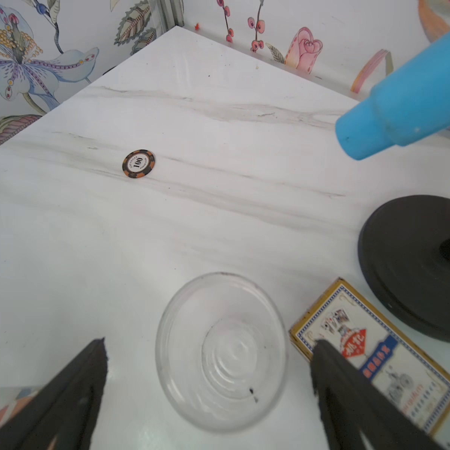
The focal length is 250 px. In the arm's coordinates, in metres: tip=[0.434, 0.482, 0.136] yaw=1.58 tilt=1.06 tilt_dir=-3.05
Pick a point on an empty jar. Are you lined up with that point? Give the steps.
Empty jar: at (221, 351)
Spot straight below the gripper: (229, 377)
Gap right in the picture ≈ -0.007 m
Gap up in the picture ≈ 0.016 m
Picture right, in the arm's axes = (cos(yaw), sin(yaw)) = (cos(1.58), sin(1.58)) = (-0.009, 1.000)
Picture up, in the arm's axes = (-sin(yaw), cos(yaw)) = (-1.000, -0.009)
Move = gap right · picture right + gap up · picture up = -0.007 · (-0.009, 1.000) + 0.016 · (-1.000, -0.009) = (-0.016, -0.007) m
Target = tip + move = (0.434, 0.482) + (-0.016, -0.007) = (0.418, 0.475) m
Distance to move = √((-0.016)² + (-0.007)²) = 0.017 m
Lined up (within 0.02 m)? 0.017 < 0.02, so yes
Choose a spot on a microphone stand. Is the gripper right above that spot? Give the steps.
Microphone stand: at (441, 273)
Spot straight below the gripper: (229, 377)
Gap right in the picture ≈ 0.161 m
Gap up in the picture ≈ 0.062 m
Picture right, in the arm's axes = (cos(yaw), sin(yaw)) = (cos(1.58), sin(1.58)) = (-0.009, 1.000)
Picture up, in the arm's axes = (-sin(yaw), cos(yaw)) = (-1.000, -0.009)
Move = gap right · picture right + gap up · picture up = 0.161 · (-0.009, 1.000) + 0.062 · (-1.000, -0.009) = (-0.063, 0.160) m
Target = tip + move = (0.434, 0.482) + (-0.063, 0.160) = (0.371, 0.642) m
Distance to move = √((-0.063)² + 0.160²) = 0.172 m
Lined up (within 0.02 m)? 0.172 ≥ 0.02, so no
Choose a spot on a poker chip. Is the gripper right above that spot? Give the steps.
Poker chip: at (137, 164)
Spot straight below the gripper: (229, 377)
Gap right in the picture ≈ -0.105 m
Gap up in the picture ≈ 0.208 m
Picture right, in the arm's axes = (cos(yaw), sin(yaw)) = (cos(1.58), sin(1.58)) = (-0.009, 1.000)
Picture up, in the arm's axes = (-sin(yaw), cos(yaw)) = (-1.000, -0.009)
Move = gap right · picture right + gap up · picture up = -0.105 · (-0.009, 1.000) + 0.208 · (-1.000, -0.009) = (-0.207, -0.107) m
Target = tip + move = (0.434, 0.482) + (-0.207, -0.107) = (0.227, 0.375) m
Distance to move = √((-0.207)² + (-0.107)²) = 0.233 m
Lined up (within 0.02 m)? 0.233 ≥ 0.02, so no
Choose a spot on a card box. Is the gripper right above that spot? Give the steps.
Card box: at (374, 362)
Spot straight below the gripper: (229, 377)
Gap right in the picture ≈ 0.097 m
Gap up in the picture ≈ 0.007 m
Picture right, in the arm's axes = (cos(yaw), sin(yaw)) = (cos(1.58), sin(1.58)) = (-0.009, 1.000)
Picture up, in the arm's axes = (-sin(yaw), cos(yaw)) = (-1.000, -0.009)
Move = gap right · picture right + gap up · picture up = 0.097 · (-0.009, 1.000) + 0.007 · (-1.000, -0.009) = (-0.008, 0.097) m
Target = tip + move = (0.434, 0.482) + (-0.008, 0.097) = (0.426, 0.579) m
Distance to move = √((-0.008)² + 0.097²) = 0.097 m
Lined up (within 0.02 m)? 0.097 ≥ 0.02, so no
